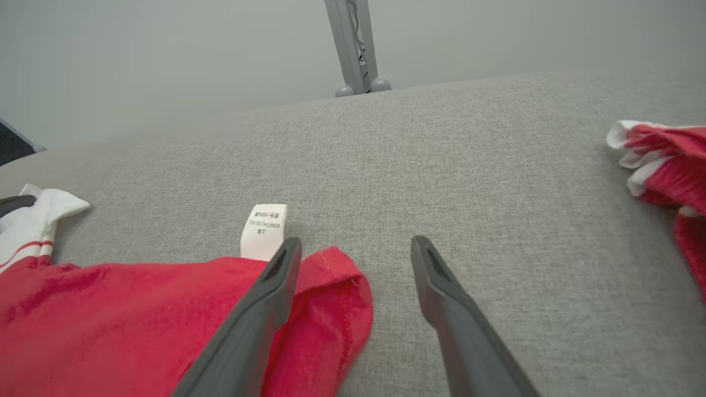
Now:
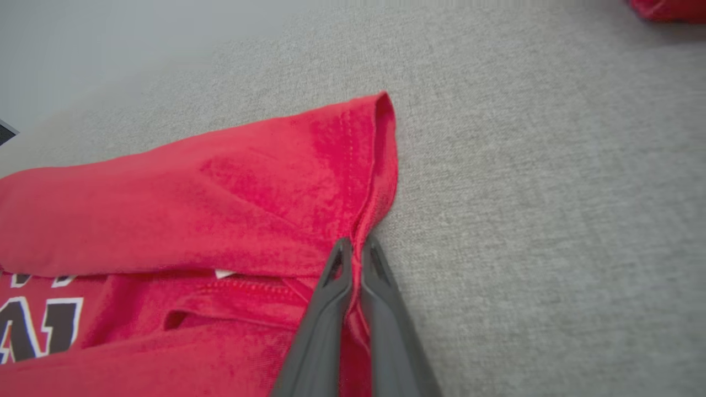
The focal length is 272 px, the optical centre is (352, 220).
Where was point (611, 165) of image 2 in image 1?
out of view
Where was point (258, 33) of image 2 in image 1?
[264, 159]
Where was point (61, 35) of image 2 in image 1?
[74, 55]
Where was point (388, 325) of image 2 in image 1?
on the gripper
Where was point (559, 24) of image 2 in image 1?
[619, 328]
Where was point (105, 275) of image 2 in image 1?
out of view
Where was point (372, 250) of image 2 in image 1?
moved
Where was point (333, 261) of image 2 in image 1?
moved
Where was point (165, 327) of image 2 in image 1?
out of view
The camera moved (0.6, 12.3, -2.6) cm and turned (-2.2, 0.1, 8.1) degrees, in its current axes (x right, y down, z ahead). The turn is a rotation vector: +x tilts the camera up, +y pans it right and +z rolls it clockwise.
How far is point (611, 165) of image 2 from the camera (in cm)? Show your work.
Match in image 1: out of view, so can't triangulate
Depth by eye ≈ 8.9 cm
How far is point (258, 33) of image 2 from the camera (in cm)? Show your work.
Match in image 1: (264, 159)
Lens distortion: small
Corrected for the turn = (264, 159) rotated by (2.2, -0.1, -8.1) degrees = (254, 161)
Shift in y = 161 - 33 = 128 px
Pixels from centre = 161 - 220 = -59 px
Depth = (focal length · move down - pixels from centre · move ahead) / shift = (272 · 12.3 - (-59) · (-2.6)) / 128 = (3345.6 - 153.4) / 128 = 3192.2 / 128 = 24.9 cm
